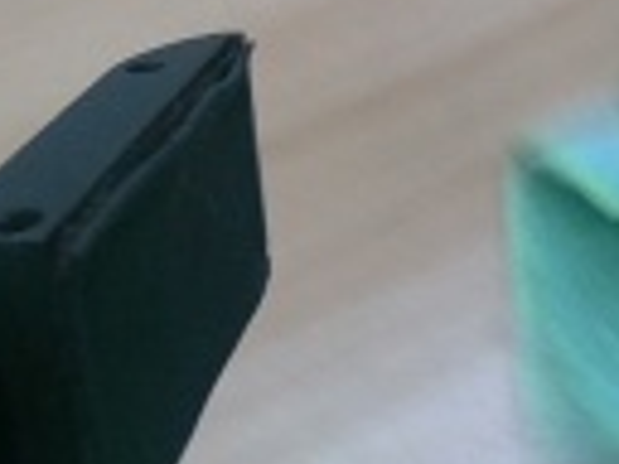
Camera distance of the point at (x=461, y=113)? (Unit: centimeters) Approximately 26.6 cm
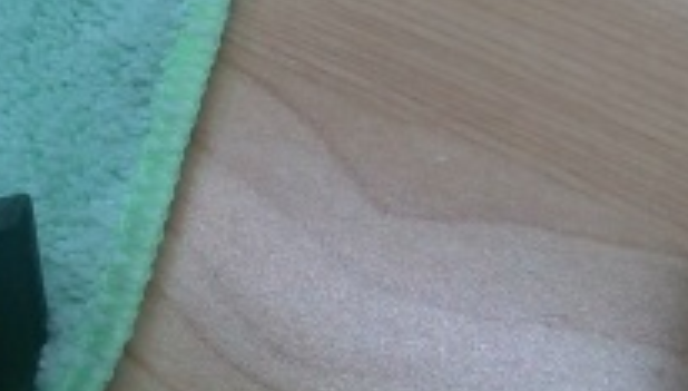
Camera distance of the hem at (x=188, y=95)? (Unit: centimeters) Approximately 10.2 cm
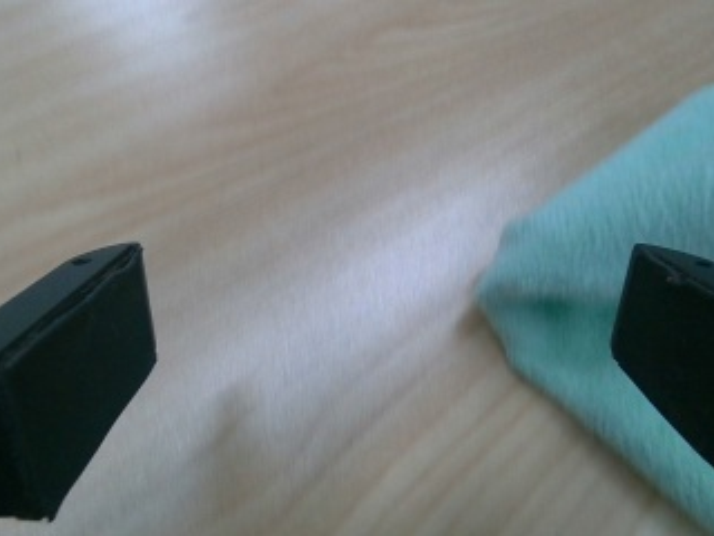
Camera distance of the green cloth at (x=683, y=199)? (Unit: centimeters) Approximately 10.7 cm
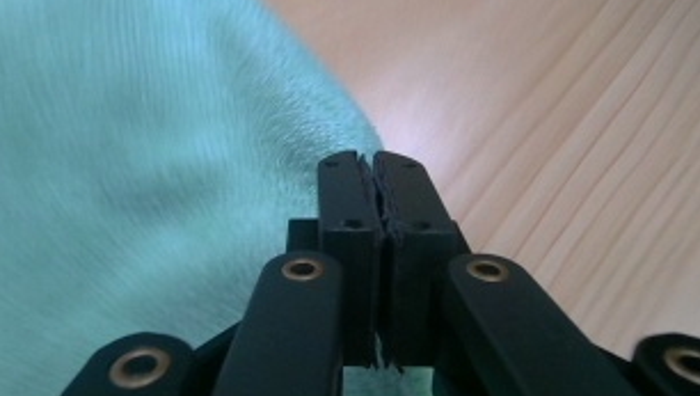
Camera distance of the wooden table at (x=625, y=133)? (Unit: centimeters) Approximately 20.3 cm
